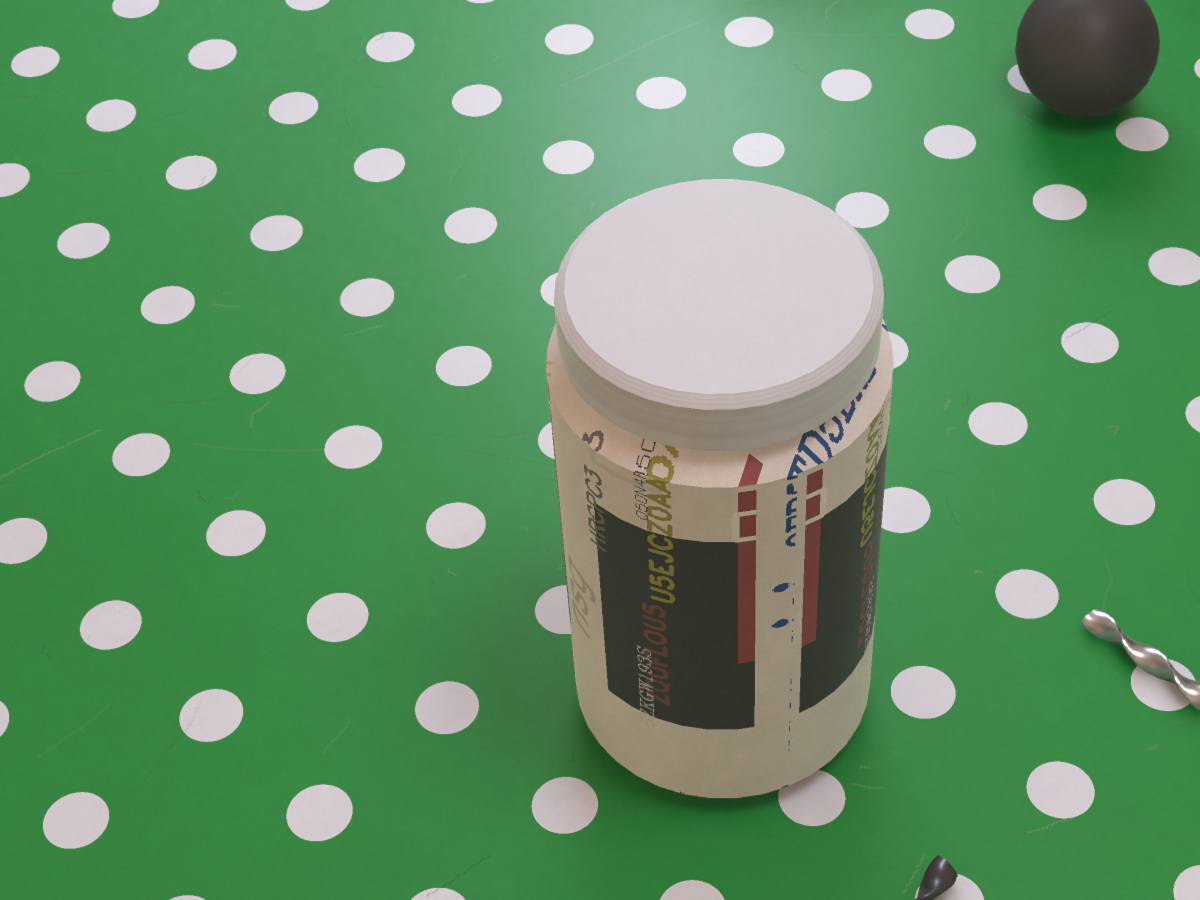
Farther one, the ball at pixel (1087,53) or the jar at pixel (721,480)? The ball.
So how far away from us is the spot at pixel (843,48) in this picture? ~0.660 m.
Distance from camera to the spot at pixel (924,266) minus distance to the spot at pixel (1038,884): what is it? ~0.127 m.
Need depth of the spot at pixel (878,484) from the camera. ~0.433 m.
